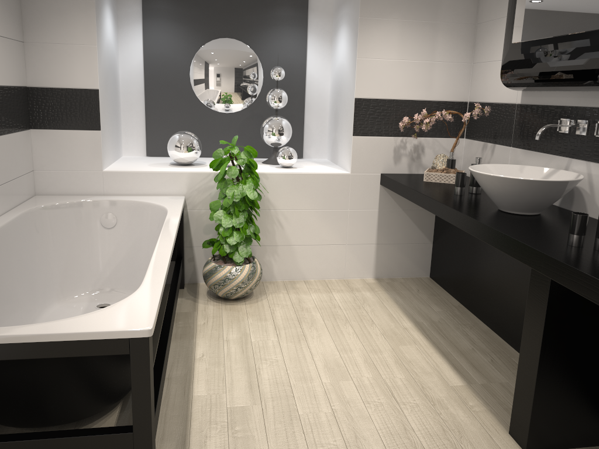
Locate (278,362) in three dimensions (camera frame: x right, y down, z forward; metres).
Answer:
(-0.11, 0.84, 2.80)

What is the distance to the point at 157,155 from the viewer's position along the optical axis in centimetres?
445

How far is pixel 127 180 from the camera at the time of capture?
12.0 ft

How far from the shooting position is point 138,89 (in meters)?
4.34

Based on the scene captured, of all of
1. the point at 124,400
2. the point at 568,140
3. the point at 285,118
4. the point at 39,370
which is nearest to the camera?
the point at 39,370

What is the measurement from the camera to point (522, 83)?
3.00 meters

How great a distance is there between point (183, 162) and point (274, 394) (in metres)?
2.06

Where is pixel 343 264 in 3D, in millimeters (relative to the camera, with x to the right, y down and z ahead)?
(346, 448, 4066)

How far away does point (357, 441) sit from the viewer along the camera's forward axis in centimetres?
218

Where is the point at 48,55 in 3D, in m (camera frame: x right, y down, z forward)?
(-1.65, -1.00, 3.40)

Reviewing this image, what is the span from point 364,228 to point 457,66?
140 centimetres

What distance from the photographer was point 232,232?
3490mm

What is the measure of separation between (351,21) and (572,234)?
2433mm

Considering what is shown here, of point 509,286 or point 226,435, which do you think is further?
point 509,286

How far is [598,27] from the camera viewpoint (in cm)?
227

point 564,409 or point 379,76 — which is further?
point 379,76

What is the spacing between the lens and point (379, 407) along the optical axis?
243cm

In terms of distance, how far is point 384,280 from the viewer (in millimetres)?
4094

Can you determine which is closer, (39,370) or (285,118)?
(39,370)

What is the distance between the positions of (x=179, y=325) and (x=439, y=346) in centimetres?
157

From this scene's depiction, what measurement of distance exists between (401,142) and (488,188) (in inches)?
52.4

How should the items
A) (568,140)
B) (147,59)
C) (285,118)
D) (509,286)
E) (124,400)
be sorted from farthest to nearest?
(285,118)
(147,59)
(509,286)
(568,140)
(124,400)

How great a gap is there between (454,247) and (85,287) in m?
2.61
